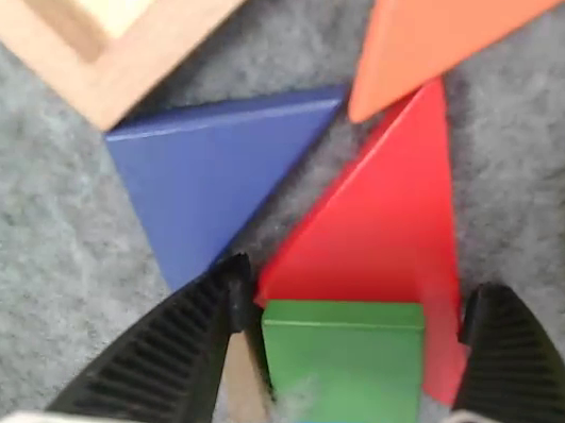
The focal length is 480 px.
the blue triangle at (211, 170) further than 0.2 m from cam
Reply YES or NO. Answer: NO
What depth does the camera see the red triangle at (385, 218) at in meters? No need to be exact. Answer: 0.10 m
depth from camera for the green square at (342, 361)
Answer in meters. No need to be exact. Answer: 0.12 m
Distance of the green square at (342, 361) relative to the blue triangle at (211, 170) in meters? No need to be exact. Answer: 0.06 m
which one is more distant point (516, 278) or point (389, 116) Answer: Point (516, 278)
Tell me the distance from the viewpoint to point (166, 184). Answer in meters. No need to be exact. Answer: 0.10 m
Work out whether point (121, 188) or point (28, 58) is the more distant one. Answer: Point (121, 188)
